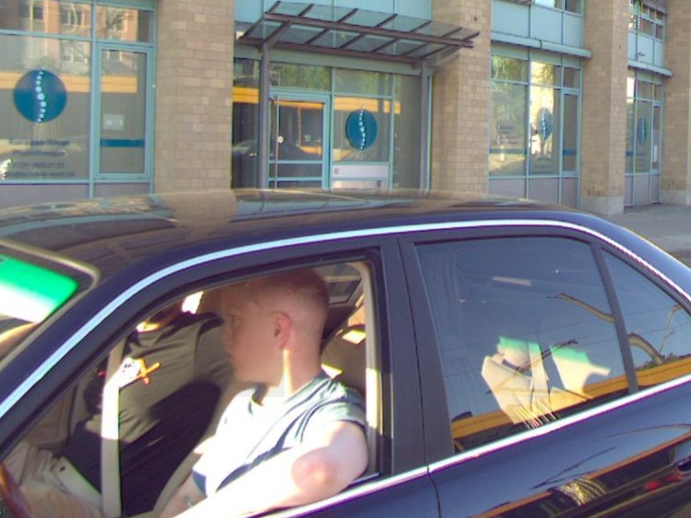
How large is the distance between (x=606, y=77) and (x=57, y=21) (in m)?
11.6

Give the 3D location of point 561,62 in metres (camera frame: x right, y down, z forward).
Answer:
(4.82, -4.20, 19.79)

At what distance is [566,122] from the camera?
20060 mm

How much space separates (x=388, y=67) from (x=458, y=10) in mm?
1694

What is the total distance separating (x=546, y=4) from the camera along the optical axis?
1906cm

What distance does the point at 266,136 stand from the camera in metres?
17.2

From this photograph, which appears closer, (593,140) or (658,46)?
(593,140)

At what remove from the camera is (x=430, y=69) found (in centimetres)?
1658

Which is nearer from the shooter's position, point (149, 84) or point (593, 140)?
point (149, 84)

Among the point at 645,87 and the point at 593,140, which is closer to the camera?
the point at 593,140

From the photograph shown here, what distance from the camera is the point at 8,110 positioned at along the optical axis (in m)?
12.5

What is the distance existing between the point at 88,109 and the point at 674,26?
17499mm

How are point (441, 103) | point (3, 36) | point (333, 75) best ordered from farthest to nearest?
point (441, 103) → point (333, 75) → point (3, 36)

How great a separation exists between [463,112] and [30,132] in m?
7.39

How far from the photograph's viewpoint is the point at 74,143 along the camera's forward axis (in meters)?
13.0

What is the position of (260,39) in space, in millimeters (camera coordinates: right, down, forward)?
(-1296, -3244, 13990)

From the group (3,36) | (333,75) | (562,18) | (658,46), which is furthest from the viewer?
(658,46)

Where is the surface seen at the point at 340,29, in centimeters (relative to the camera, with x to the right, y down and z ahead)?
(-8, -372, 1523)

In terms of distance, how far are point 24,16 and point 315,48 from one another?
482 cm

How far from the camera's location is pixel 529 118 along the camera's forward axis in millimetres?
18920

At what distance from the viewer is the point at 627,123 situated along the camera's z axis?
2064cm

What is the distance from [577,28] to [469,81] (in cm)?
519

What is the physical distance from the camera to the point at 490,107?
55.3 ft
